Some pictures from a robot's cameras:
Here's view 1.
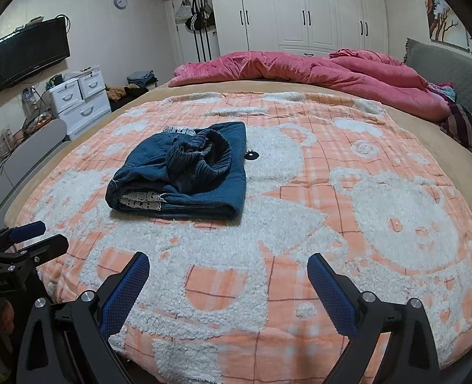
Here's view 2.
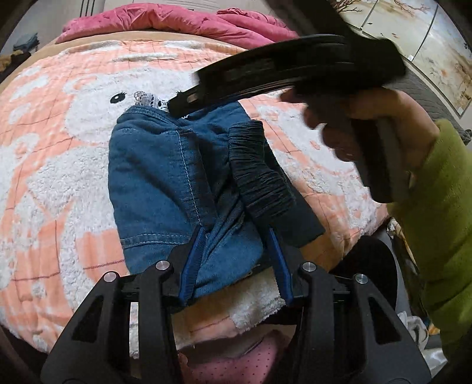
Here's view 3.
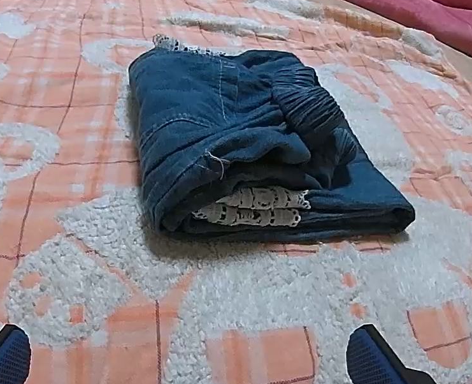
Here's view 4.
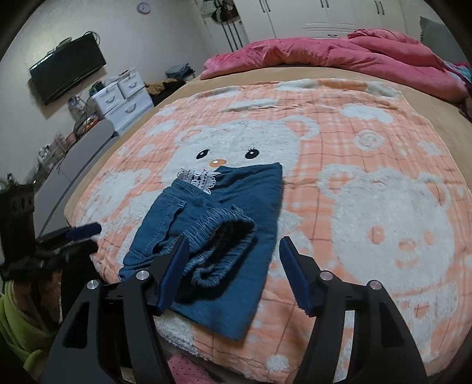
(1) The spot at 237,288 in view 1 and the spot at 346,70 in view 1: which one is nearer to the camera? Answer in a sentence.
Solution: When the spot at 237,288 in view 1 and the spot at 346,70 in view 1 are compared by distance to the camera, the closer is the spot at 237,288 in view 1.
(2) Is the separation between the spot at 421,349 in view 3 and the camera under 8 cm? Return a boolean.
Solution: False
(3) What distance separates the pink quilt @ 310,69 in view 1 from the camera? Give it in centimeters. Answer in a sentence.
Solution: The camera is separated from the pink quilt @ 310,69 in view 1 by 79.5 cm.
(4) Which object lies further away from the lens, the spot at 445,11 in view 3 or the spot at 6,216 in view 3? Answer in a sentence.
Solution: Of the spot at 445,11 in view 3 and the spot at 6,216 in view 3, the camera is farther from the spot at 445,11 in view 3.
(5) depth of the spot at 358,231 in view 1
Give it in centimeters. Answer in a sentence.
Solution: The camera is separated from the spot at 358,231 in view 1 by 18.8 cm.
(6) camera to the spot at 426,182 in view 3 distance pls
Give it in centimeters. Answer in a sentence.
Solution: The camera is separated from the spot at 426,182 in view 3 by 33.9 cm.
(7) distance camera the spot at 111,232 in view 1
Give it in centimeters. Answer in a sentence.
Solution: The z-distance from the camera to the spot at 111,232 in view 1 is 22.1 cm.
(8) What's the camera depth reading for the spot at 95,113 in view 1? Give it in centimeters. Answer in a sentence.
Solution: The depth of the spot at 95,113 in view 1 is 123.9 cm.
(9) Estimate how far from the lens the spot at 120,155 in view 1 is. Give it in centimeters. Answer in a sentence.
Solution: Measured from the camera, the spot at 120,155 in view 1 is 38.8 cm away.
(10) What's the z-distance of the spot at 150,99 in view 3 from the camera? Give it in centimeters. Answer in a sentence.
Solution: From the lens, the spot at 150,99 in view 3 is about 23.6 cm away.
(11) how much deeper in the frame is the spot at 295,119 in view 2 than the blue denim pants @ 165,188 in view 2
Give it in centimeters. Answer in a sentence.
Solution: The extra depth of the spot at 295,119 in view 2 over the blue denim pants @ 165,188 in view 2 is 22.5 cm.
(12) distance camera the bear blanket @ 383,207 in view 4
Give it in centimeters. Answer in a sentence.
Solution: The camera depth at the bear blanket @ 383,207 in view 4 is 17.6 cm.
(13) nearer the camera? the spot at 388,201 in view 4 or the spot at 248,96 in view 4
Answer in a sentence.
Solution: Comparing the spot at 388,201 in view 4 with the spot at 248,96 in view 4, the nearer to the camera is the spot at 388,201 in view 4.
